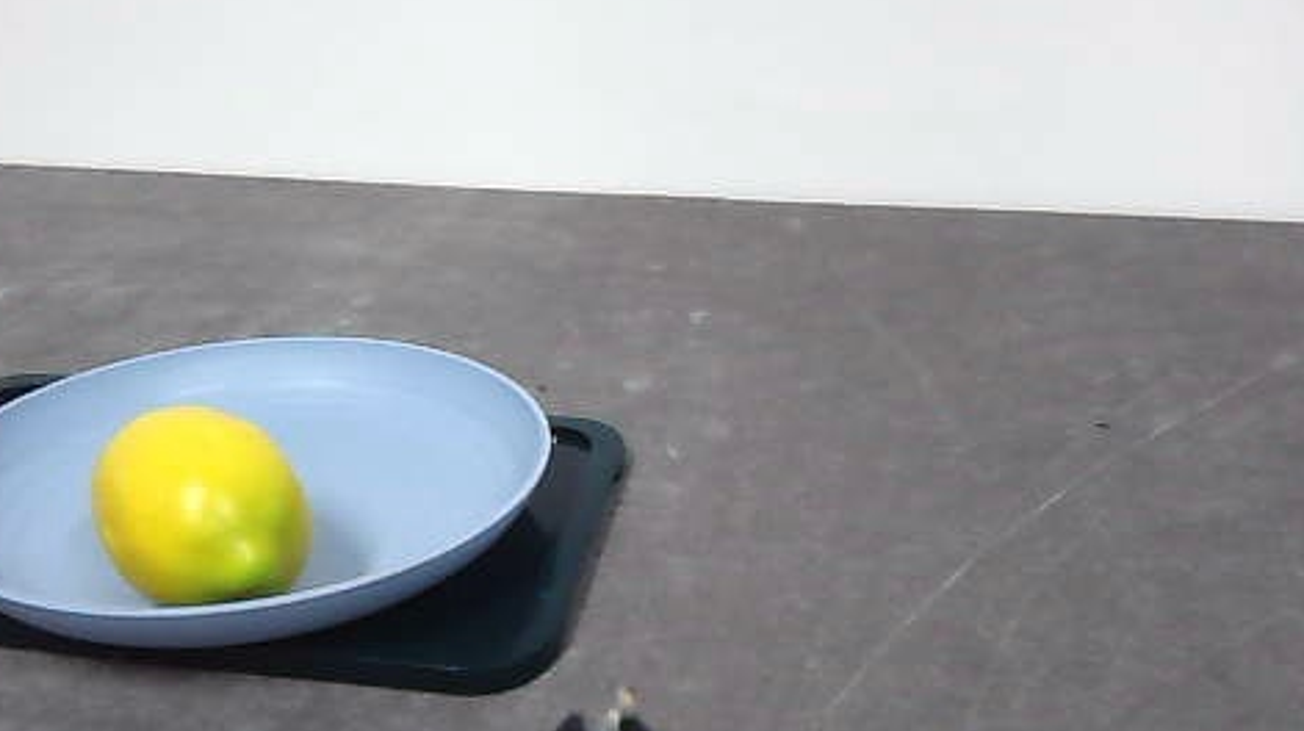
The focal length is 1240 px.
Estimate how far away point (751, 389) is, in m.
0.53
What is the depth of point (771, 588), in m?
0.40
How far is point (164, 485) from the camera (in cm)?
34.7
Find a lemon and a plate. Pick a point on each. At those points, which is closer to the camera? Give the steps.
Lemon: at (200, 508), depth: about 34.4 cm
Plate: at (416, 447), depth: about 45.6 cm
Comparison: 34.4 < 45.6
Answer: lemon
